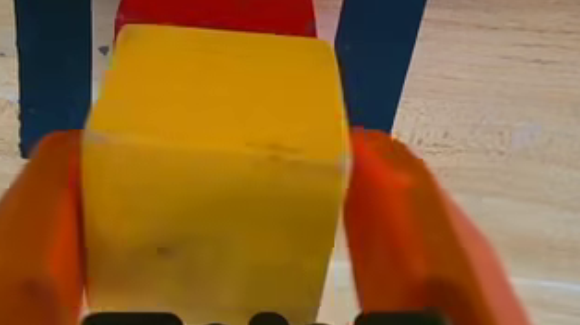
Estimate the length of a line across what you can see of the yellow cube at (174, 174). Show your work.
Physical size ≈ 3.9 cm
Edge pixels: (84, 167), (343, 188)
Apparent size = √((343 - 84)² + (188 - 167)²) = 260 px
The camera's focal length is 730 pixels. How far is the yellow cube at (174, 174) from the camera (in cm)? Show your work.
Distance = focal length × physical size / apparent size = 730 × 3.9 / 260 = 10.9 cm
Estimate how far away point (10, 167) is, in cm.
21.3
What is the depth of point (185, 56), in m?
0.125
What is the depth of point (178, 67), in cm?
12.2
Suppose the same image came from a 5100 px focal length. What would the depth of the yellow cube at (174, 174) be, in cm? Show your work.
Distance = focal length × physical size / apparent size = 5100 × 3.9 / 260 = 76.5 cm
